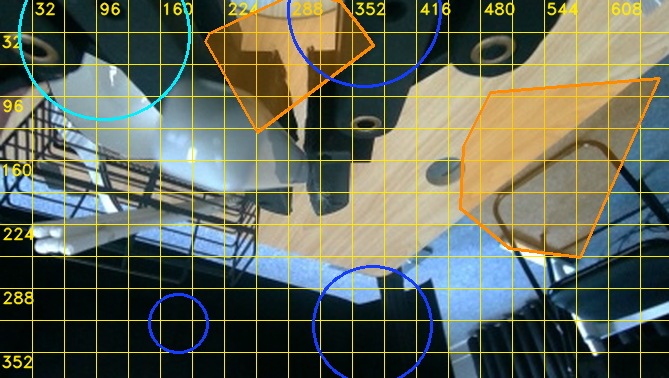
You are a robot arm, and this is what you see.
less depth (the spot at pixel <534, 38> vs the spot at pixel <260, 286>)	spot at pixel <534, 38>
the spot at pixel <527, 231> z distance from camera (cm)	160
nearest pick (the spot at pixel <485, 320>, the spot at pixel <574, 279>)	spot at pixel <574, 279>
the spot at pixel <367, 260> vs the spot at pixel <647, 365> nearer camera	spot at pixel <367, 260>
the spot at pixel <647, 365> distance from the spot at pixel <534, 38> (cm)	125
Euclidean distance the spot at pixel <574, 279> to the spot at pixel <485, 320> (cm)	123
